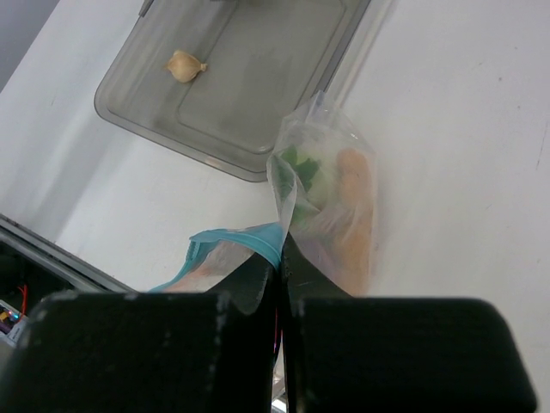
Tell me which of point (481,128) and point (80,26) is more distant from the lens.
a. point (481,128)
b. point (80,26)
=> b
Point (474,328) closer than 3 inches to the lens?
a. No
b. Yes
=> b
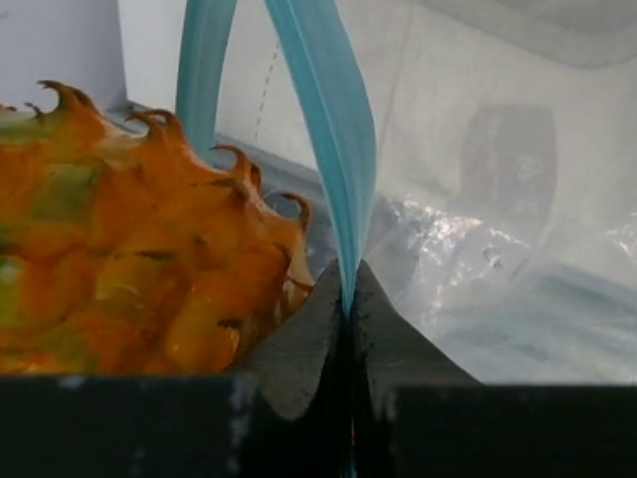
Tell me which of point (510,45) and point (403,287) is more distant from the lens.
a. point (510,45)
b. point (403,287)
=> b
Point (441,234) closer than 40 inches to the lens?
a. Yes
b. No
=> a
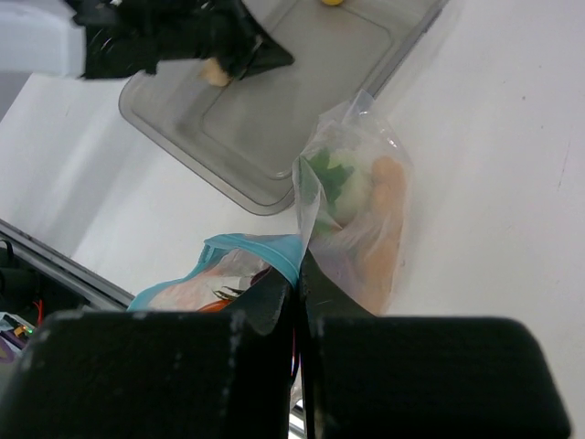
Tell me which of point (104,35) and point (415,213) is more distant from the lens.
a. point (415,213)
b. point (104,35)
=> a
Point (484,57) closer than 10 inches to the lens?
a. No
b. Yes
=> a
